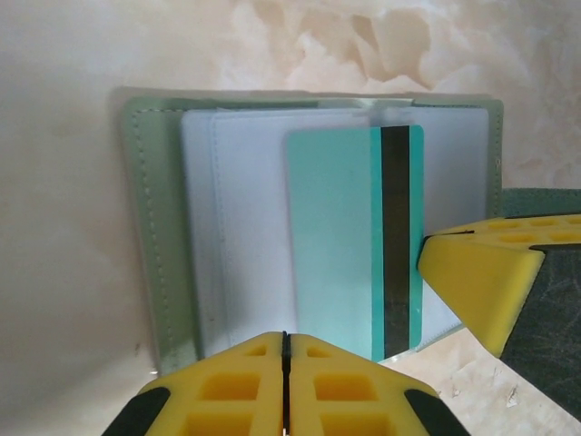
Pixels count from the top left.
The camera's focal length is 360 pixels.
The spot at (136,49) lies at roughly 8.8 cm from the camera.
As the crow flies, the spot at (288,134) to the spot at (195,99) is 2.8 cm.
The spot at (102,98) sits 8.6 cm from the camera.
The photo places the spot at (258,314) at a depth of 11.0 cm.
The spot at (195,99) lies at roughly 9.7 cm from the camera.
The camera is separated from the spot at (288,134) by 10.7 cm.
